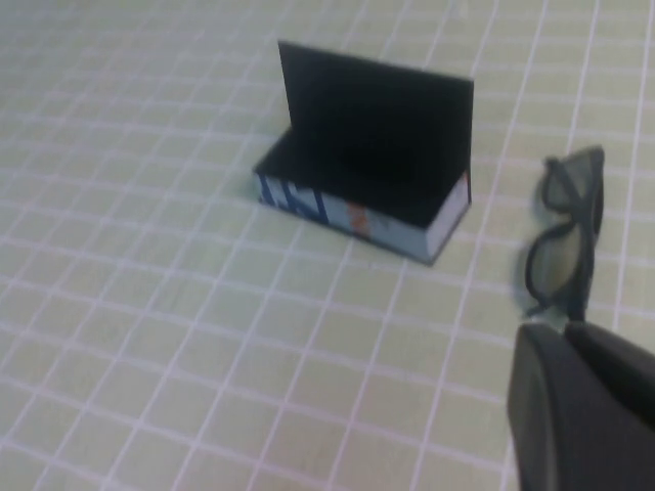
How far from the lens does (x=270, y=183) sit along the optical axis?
508mm

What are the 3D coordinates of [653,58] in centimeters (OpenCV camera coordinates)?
(29.6, -17.2, 54.8)

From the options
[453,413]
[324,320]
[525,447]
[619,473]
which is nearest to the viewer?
[619,473]

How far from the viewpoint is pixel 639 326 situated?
15.85 inches

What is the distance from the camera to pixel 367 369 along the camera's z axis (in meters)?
0.421

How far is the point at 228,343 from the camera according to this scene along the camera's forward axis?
1.497ft

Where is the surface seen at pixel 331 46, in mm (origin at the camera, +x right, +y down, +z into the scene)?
(13, -219, 655)

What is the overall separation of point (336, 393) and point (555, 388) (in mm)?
334

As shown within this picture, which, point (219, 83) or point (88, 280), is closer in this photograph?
point (88, 280)

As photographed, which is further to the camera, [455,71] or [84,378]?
[455,71]

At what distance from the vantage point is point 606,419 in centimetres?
8.1

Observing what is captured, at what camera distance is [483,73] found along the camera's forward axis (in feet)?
1.906

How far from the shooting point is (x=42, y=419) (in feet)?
1.473

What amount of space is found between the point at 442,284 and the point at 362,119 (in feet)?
0.462

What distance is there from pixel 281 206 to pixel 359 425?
205mm

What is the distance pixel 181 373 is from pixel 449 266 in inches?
8.36

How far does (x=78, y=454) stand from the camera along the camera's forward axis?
16.75 inches

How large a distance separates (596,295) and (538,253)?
4.9cm

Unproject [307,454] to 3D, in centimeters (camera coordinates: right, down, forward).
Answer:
(-0.7, 12.8, 39.2)

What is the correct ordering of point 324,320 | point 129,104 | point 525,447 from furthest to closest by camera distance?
point 129,104 → point 324,320 → point 525,447

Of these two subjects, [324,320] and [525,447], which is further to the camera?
[324,320]

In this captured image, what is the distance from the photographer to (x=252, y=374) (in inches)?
17.19

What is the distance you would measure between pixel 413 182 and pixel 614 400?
15.24 inches
